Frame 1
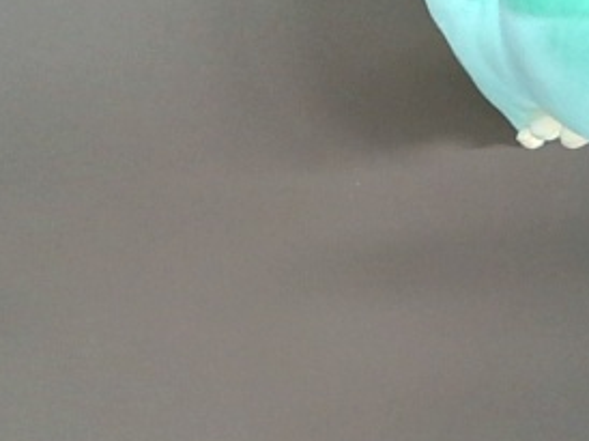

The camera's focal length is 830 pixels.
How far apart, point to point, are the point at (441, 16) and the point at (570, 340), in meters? 0.224
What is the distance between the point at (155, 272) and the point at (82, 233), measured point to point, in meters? 0.046
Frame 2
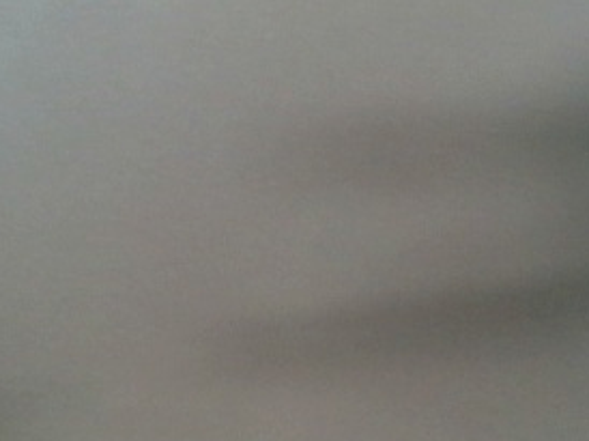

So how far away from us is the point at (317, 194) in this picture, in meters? 0.361
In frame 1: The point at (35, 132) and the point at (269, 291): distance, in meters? 0.157
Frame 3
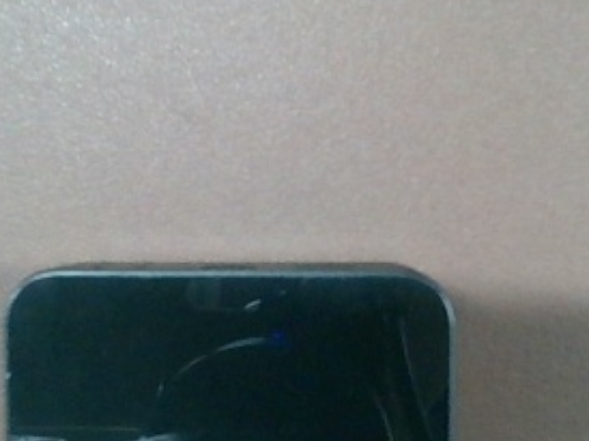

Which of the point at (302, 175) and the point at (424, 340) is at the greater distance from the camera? point at (302, 175)
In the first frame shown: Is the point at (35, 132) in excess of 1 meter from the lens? no
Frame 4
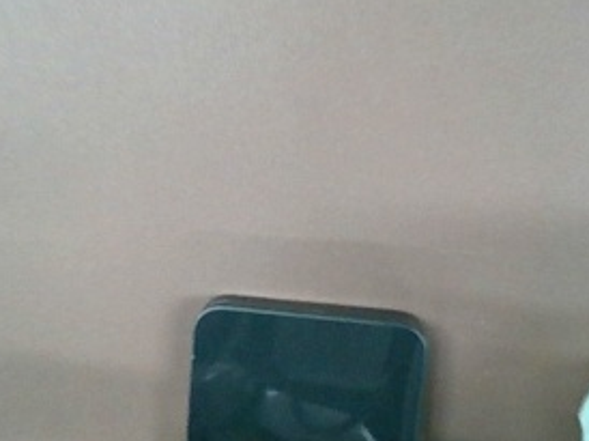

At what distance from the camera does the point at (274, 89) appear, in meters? 0.257
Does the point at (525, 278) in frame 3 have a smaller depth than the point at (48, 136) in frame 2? yes
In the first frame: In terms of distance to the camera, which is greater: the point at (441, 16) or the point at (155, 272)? point at (155, 272)
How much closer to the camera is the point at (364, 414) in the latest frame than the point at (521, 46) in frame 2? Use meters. 0.089
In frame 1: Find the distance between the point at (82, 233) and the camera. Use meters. 0.468
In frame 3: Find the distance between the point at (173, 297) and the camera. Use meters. 0.134
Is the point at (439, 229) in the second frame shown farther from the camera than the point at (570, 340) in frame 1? no
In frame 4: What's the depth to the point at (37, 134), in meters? 0.264
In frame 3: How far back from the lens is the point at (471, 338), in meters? 0.154
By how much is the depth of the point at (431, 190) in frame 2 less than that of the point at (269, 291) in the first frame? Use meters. 0.123
